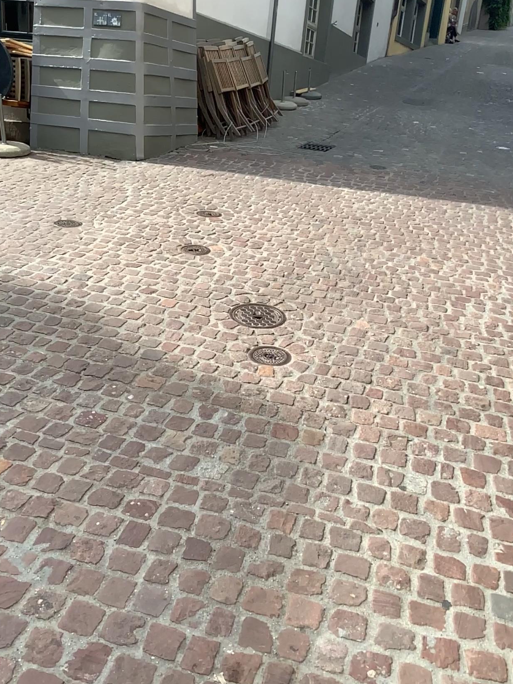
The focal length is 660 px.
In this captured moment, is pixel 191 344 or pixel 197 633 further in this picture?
pixel 191 344

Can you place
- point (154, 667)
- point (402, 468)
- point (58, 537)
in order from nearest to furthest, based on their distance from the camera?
point (154, 667) → point (58, 537) → point (402, 468)

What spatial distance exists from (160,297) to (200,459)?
137cm

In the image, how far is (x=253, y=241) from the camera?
14.8ft

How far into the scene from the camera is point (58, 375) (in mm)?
2801

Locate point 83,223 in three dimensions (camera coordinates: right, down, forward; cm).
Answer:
(-121, -83, 463)

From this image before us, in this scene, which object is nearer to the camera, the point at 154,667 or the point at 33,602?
the point at 154,667

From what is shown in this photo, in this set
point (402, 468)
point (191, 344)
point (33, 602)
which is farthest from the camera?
point (191, 344)

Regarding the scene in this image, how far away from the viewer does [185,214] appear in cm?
494

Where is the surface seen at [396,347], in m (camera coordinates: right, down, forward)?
(0.70, 0.03, 3.28)

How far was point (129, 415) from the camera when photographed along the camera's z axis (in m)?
2.59

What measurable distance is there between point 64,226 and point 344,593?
344 centimetres

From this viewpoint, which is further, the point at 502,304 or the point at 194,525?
the point at 502,304

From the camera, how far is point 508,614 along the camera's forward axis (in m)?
1.86

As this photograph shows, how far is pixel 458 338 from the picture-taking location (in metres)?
3.43

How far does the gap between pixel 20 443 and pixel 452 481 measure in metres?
1.56

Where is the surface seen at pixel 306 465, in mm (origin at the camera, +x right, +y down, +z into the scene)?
(183, 450, 2406)

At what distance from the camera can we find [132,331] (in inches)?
126

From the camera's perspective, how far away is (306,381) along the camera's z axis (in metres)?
2.93

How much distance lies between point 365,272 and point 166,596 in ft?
9.08

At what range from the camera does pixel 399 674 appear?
1665mm

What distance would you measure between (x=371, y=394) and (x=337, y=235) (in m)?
2.17

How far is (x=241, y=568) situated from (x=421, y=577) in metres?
0.54
